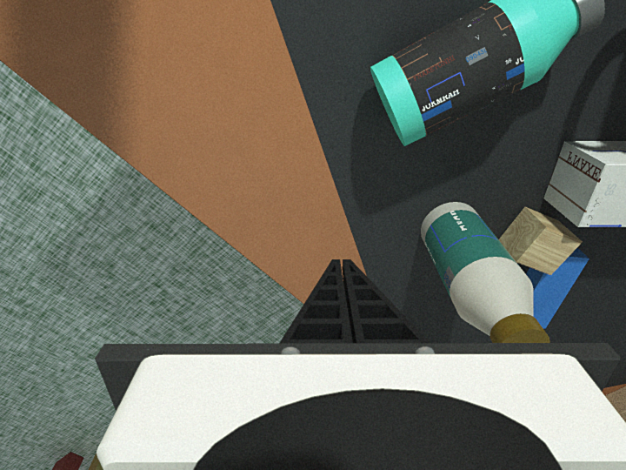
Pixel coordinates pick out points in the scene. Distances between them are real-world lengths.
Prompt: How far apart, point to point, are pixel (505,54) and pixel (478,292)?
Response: 147 mm

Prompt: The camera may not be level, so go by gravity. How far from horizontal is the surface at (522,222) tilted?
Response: 90 degrees

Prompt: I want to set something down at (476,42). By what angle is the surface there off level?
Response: 37 degrees

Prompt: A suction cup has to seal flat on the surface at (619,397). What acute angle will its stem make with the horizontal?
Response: 0 degrees

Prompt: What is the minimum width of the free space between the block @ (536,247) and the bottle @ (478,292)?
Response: 23 mm

